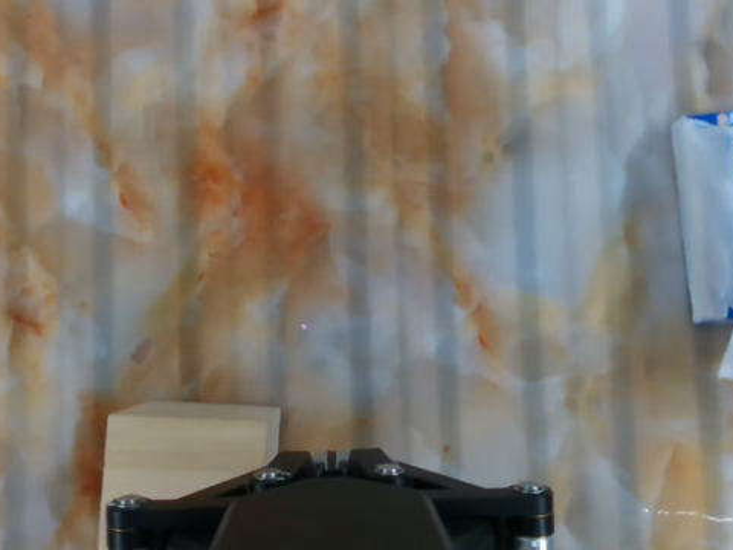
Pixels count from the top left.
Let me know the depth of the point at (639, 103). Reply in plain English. The distance between the lens and the point at (639, 103) is 34.1 cm.
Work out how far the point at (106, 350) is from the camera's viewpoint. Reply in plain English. Measured from the camera, the point at (106, 350) is 31.8 cm away.
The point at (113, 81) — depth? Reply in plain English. The camera sees the point at (113, 81) at a depth of 32.9 cm.
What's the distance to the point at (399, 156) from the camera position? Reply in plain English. The camera depth at the point at (399, 156) is 33.3 cm.
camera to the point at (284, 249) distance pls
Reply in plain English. The estimated depth of the point at (284, 249) from the camera is 32.6 cm.
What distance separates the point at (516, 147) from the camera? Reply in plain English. The point at (516, 147) has a depth from the camera of 33.6 cm.
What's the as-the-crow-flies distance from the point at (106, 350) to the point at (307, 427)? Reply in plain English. A straight line from the point at (106, 350) to the point at (307, 427) would be 10.1 cm long.
